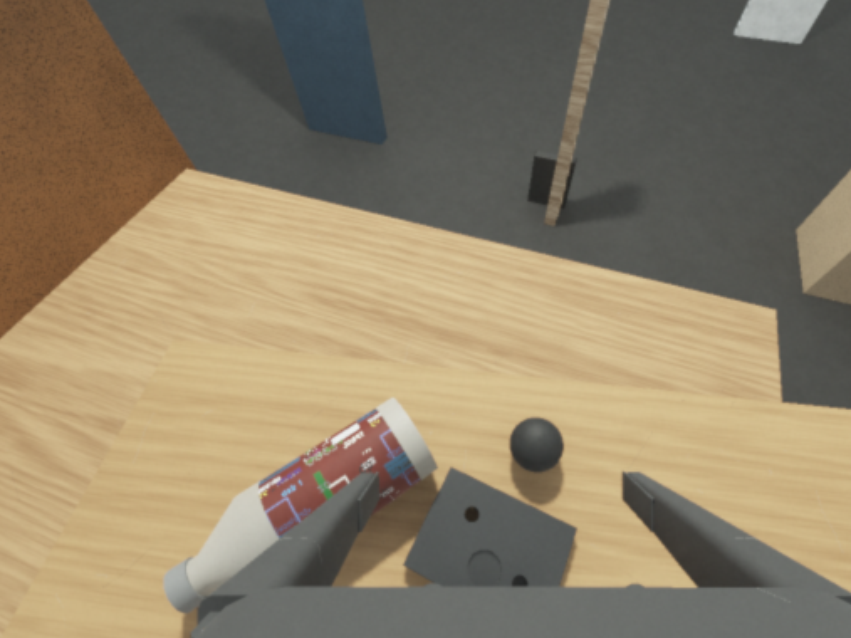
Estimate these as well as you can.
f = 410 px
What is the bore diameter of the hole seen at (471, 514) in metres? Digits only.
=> 0.01
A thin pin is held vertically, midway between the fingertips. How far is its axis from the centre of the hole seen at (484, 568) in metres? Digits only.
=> 0.02
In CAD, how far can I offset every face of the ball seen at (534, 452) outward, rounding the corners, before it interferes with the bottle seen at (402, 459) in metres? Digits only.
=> 0.06
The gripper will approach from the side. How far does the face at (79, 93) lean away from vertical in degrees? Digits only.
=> 0
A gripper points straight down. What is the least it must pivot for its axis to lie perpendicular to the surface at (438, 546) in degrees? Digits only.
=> 0
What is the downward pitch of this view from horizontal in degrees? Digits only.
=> 55
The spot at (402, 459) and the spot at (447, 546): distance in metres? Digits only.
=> 0.07
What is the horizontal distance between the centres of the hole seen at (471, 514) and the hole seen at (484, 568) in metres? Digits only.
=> 0.04
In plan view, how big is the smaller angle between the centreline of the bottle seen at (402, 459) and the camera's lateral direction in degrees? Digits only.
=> 33
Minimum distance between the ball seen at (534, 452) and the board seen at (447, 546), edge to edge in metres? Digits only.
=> 0.02
